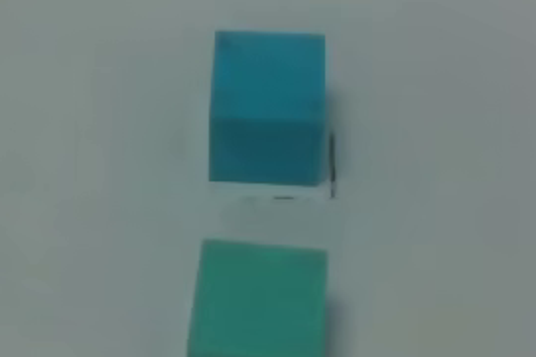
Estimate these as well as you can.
If y counts upward from the bottom of the image, does max(y of the teal-green cube near (259, 308), y of the blue cube near (268, 105)) equal the y of the teal-green cube near (259, 308)? Format: JSON
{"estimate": "no"}
In a y-up frame laid over the photo, is the y component of the offset vector from the blue cube near (268, 105) toward the teal-green cube near (259, 308) negative or positive? Format: JSON
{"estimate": "negative"}
